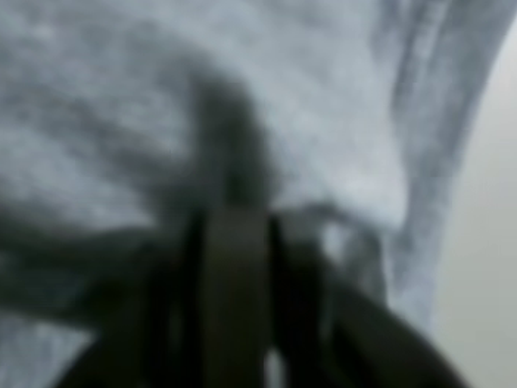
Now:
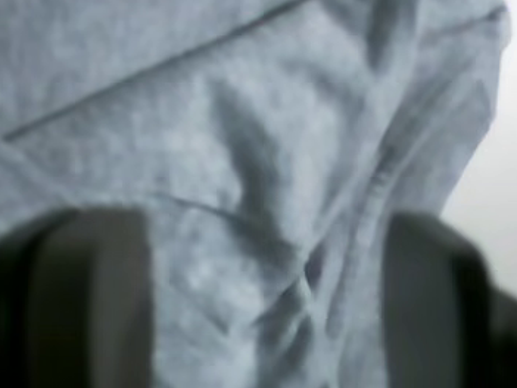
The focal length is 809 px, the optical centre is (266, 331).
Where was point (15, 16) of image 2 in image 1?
out of view
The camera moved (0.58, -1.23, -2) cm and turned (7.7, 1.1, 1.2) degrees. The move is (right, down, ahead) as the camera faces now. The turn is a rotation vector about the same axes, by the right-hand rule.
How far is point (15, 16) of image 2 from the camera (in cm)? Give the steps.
In image 1: out of view, so can't triangulate
Depth ≈ 20.2 cm
